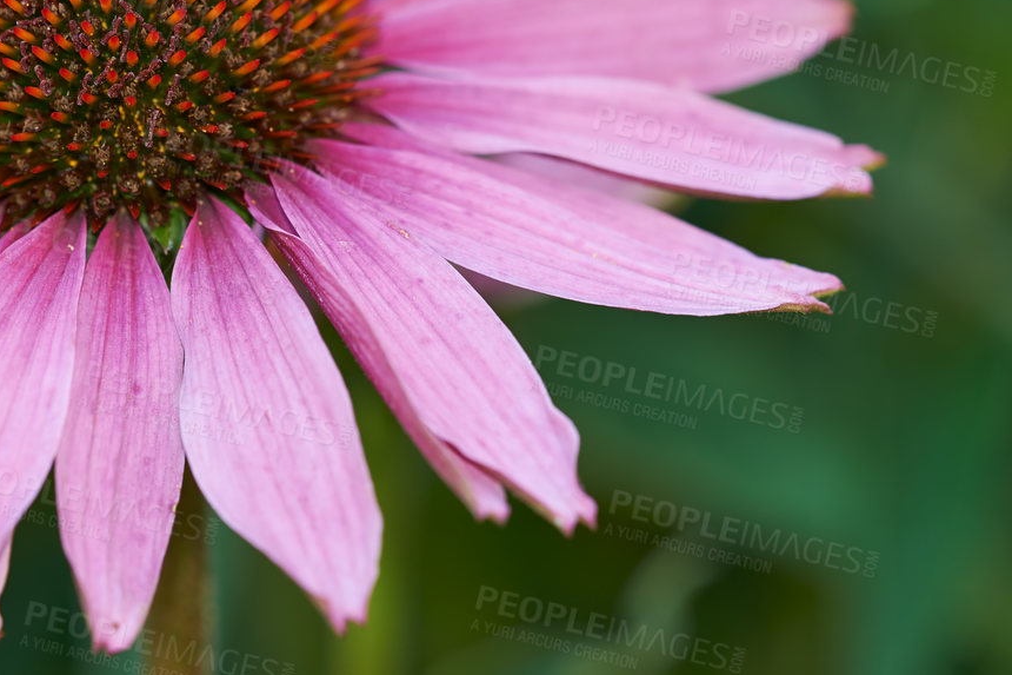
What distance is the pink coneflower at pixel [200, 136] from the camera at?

It's roughly 184 mm from the lens.

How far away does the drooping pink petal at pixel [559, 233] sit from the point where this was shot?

It's roughly 173 mm from the lens.

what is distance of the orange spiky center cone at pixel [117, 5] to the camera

Somewhere near 189 mm.

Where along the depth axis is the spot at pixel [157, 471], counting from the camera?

Its depth is about 160 mm.

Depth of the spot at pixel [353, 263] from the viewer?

The camera is 171 mm from the spot at pixel [353, 263].

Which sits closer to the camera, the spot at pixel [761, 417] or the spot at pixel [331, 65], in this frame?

Looks like the spot at pixel [331, 65].

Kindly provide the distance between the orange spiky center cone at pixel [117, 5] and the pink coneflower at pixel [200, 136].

I'd say 12 mm.

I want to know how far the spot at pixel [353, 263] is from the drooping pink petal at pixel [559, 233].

I'd say 13 mm.

